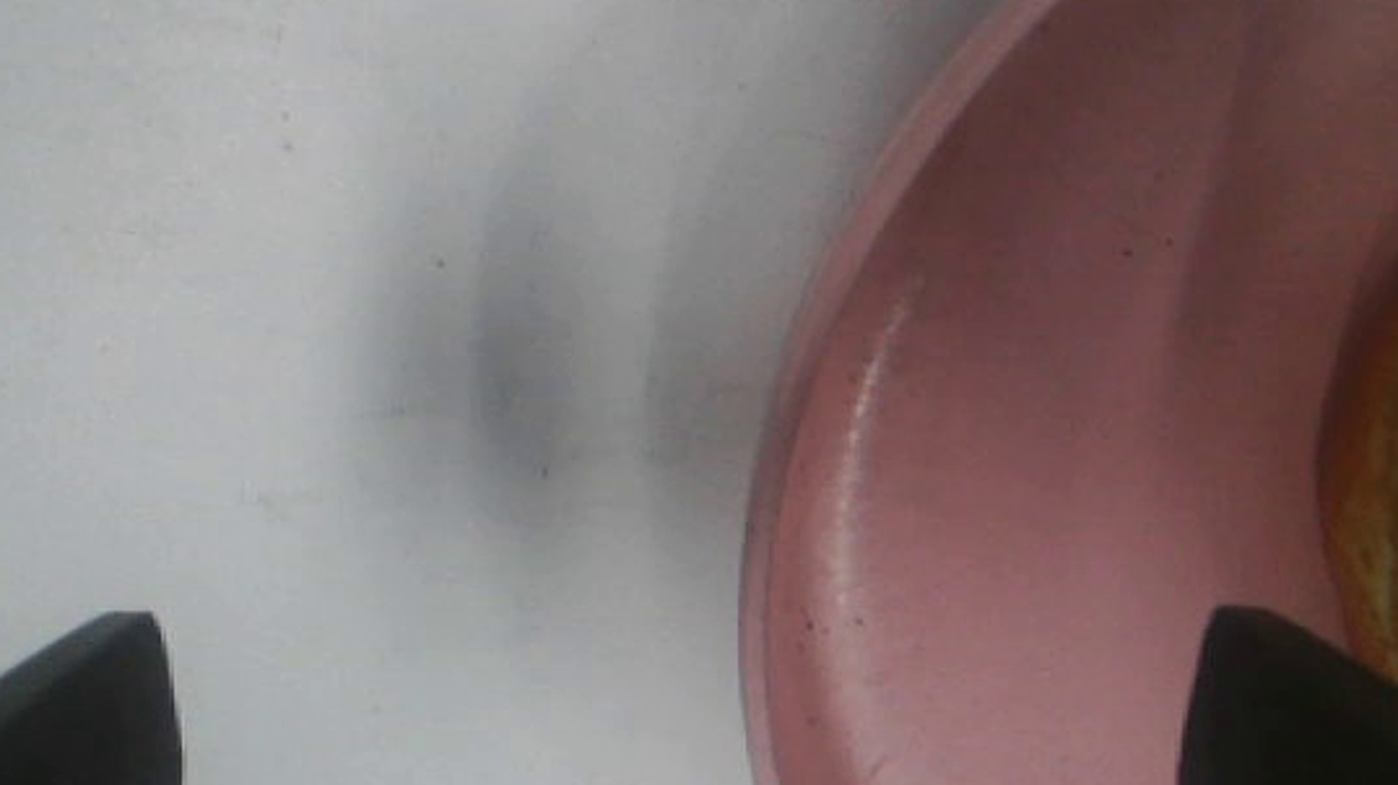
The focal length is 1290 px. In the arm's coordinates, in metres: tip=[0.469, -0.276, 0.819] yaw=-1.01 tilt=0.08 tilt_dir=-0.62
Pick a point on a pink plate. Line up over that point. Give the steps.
Pink plate: pixel (1017, 575)
Spot straight below the gripper: (633, 424)
Offset right in the image ≈ 0.055 m
Offset up in the image ≈ -0.020 m
Image right, in the arm's axes = (cos(yaw), sin(yaw)) = (cos(-1.01), sin(-1.01)) = (0.532, -0.847)
Image up, in the arm's axes = (-sin(yaw), cos(yaw)) = (0.847, 0.532)
Move = offset right · image right + offset up · image up = 0.055 · (0.532, -0.847) + (-0.020) · (0.847, 0.532) = (0.012, -0.057) m
New position = tip + move = (0.469, -0.276) + (0.012, -0.057) = (0.481, -0.333) m
Length of the move = √(0.012² + (-0.057)²) = 0.058 m
Lined up before the move (within 0.02 m)? 0.058 ≥ 0.02, so no
